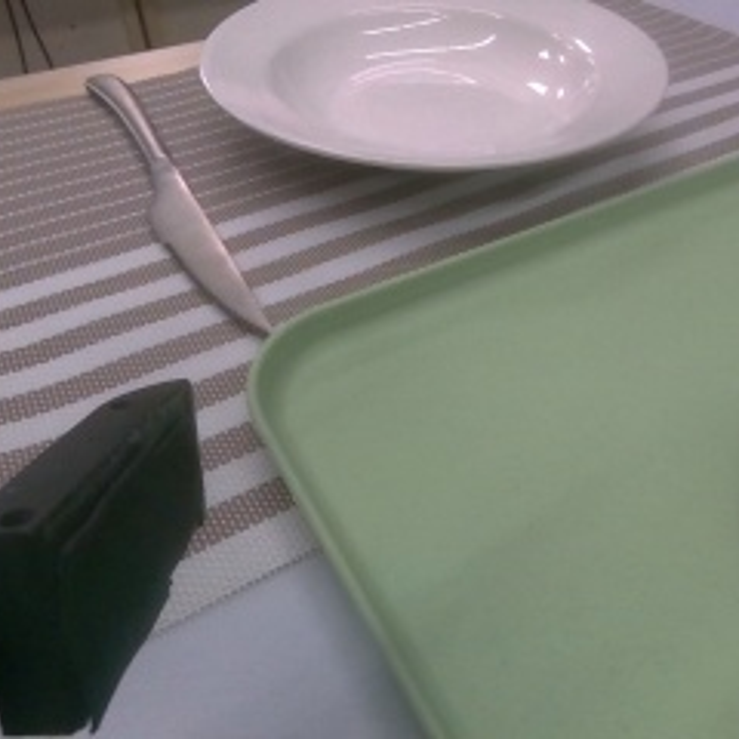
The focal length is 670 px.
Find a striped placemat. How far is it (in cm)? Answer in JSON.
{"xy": [84, 321], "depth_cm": 22.8}
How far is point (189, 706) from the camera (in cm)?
14.6
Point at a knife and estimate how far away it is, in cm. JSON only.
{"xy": [180, 223], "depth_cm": 26.4}
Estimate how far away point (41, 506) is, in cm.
6.1
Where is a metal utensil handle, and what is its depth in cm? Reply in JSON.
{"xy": [109, 84], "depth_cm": 34.1}
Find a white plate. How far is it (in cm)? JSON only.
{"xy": [392, 84], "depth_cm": 34.4}
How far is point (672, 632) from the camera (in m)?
0.157
